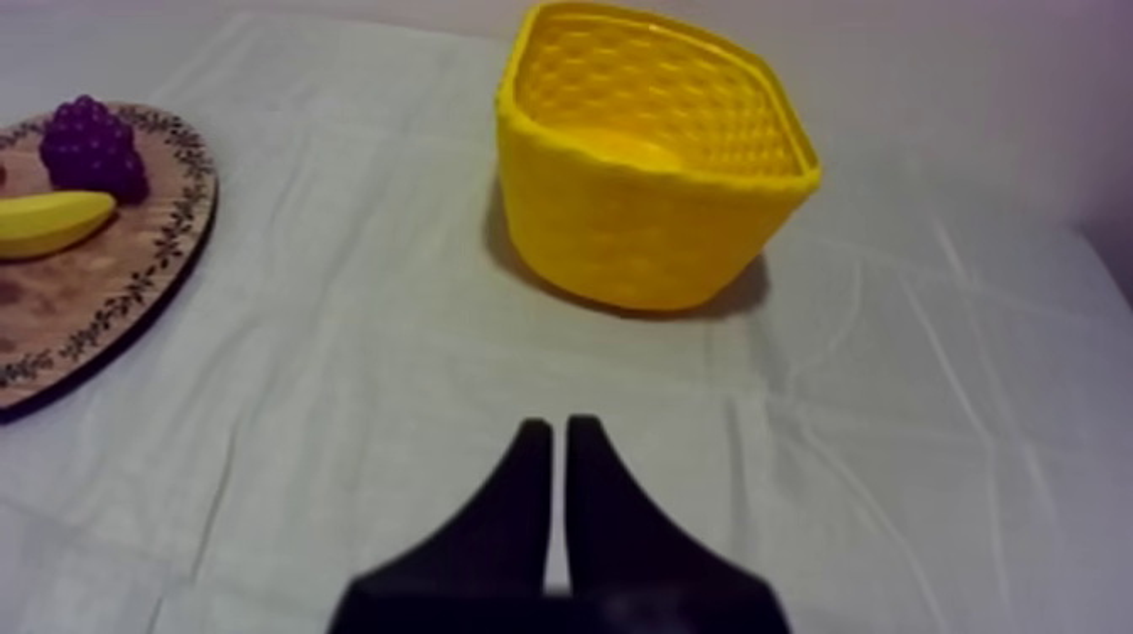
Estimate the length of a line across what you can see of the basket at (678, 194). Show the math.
Physical size ~ 15.6 cm
Edge pixels: (498, 118), (793, 209)
Size in the image = sqrt((793 - 498)**2 + (209 - 118)**2) = 309 px
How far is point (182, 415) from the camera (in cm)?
26.8
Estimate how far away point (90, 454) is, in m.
0.24
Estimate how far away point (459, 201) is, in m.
0.41
